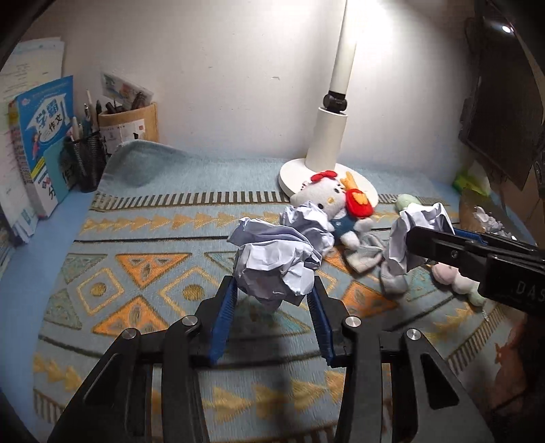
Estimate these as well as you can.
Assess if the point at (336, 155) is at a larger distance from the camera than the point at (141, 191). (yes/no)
yes

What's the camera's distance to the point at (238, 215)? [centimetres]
In this image, the depth of the point at (238, 215) is roughly 23.9 cm.

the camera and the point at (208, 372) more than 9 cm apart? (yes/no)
yes

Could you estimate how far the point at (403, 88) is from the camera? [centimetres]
Looking through the camera, the point at (403, 88) is about 28.3 cm away.

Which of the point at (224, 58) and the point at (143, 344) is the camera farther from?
Checking the point at (224, 58) against the point at (143, 344), the farther from the camera turns out to be the point at (224, 58).

